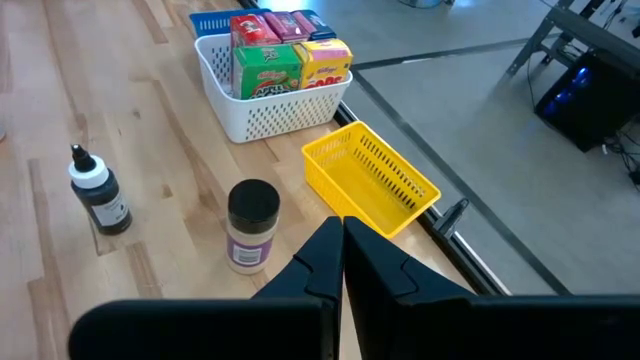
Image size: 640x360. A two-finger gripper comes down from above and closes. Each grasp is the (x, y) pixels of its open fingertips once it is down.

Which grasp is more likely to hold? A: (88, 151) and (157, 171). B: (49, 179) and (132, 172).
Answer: B

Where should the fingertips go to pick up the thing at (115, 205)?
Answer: [[59, 191], [123, 168]]

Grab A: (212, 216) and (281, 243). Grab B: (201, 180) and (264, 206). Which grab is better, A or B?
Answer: A

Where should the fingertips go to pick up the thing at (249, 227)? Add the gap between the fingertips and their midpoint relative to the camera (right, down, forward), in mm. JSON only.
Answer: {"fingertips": [[215, 215], [287, 222]], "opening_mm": 65, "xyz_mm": [-60, 36, 301]}

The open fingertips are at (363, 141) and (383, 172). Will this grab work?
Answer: No

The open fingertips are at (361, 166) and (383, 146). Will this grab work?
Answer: Yes

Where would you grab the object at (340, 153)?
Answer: [[396, 210], [422, 237]]

